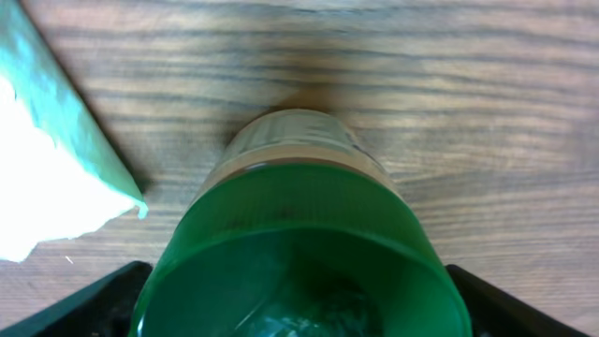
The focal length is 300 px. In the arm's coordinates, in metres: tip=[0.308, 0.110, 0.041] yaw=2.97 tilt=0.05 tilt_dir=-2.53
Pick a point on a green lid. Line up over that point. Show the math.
Green lid: pixel (300, 224)
Spot straight below the gripper: (293, 202)
Error right in the image ~ 0.000 m
Error up in the image ~ 0.037 m, after correcting for the viewing angle (in raw pixels, the point is below the landing spot)
Image right, in the arm's axes = (cos(yaw), sin(yaw)) = (cos(2.97), sin(2.97)) = (-0.985, 0.171)
Image up, in the arm's axes = (-sin(yaw), cos(yaw)) = (-0.171, -0.985)
Move = error right * image right + error up * image up = 0.000 * (-0.985, 0.171) + 0.037 * (-0.171, -0.985) = (-0.006, -0.036) m
New position = tip + move = (0.308, 0.110) + (-0.006, -0.036) = (0.302, 0.074) m
Distance to move = sqrt((-0.006)**2 + (-0.036)**2) = 0.036 m
Already lined up (within 0.02 m)? 0.036 >= 0.02, so no
